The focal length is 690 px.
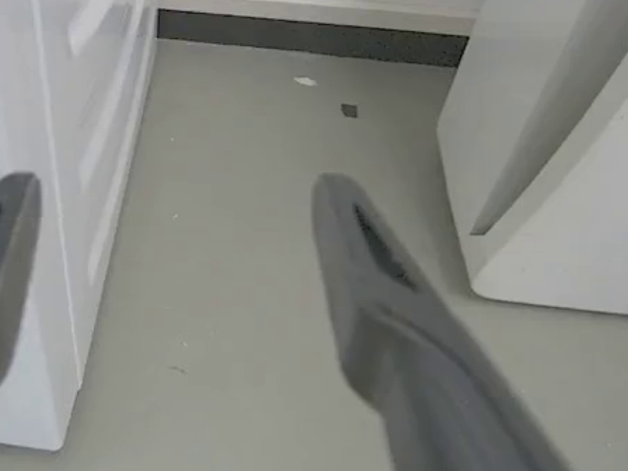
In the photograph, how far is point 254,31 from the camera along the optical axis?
812 mm

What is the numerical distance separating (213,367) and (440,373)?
47.0cm

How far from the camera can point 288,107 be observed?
760 mm

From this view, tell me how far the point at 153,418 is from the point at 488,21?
40.7 cm

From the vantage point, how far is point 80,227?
0.415 metres

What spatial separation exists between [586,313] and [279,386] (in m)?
0.269

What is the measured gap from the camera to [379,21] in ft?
2.608

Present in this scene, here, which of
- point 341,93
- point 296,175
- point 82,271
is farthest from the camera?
point 341,93

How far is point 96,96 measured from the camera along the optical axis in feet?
1.371

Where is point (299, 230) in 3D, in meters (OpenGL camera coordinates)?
(-0.013, 0.005, -0.644)

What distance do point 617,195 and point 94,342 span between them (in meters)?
0.381

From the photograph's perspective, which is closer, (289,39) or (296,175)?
(296,175)

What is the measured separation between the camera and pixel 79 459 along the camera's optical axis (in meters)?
0.470

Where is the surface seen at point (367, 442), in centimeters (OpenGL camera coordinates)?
(3.6, -14.5, -52.5)

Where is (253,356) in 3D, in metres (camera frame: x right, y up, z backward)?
(-0.047, -0.093, -0.550)

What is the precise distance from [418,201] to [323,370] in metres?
0.215

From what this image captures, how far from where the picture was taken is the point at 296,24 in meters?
0.803

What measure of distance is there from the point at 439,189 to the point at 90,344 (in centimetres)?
36.7

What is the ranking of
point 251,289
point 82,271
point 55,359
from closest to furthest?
1. point 55,359
2. point 82,271
3. point 251,289

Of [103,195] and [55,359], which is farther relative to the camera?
[103,195]

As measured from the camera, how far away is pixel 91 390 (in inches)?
19.80

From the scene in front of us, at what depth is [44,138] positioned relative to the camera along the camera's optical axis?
28.6 cm

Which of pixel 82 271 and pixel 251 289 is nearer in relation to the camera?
pixel 82 271
